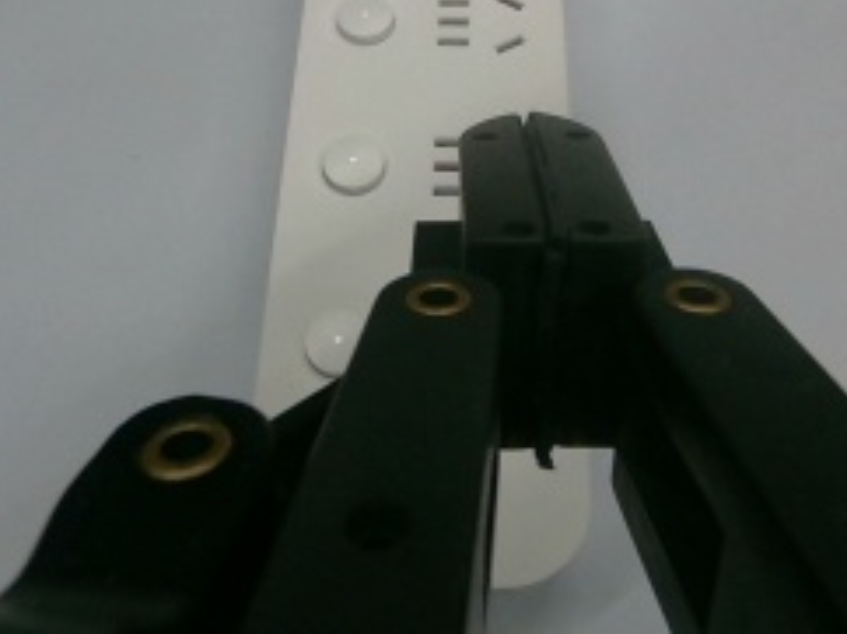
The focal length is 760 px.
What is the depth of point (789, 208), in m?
0.208
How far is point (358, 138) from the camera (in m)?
0.180
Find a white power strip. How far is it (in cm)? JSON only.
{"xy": [428, 29], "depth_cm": 19.6}
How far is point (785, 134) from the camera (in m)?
0.218
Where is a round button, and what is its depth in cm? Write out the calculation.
Location: (351, 162)
Edges: (333, 186), (375, 144)
Size in the image = √((375 - 333)² + (186 - 144)²) = 59 px
Real size ≈ 1.4 cm
Distance = focal length × real size / size in the image = 760 × 1.4 / 59 = 18.0 cm
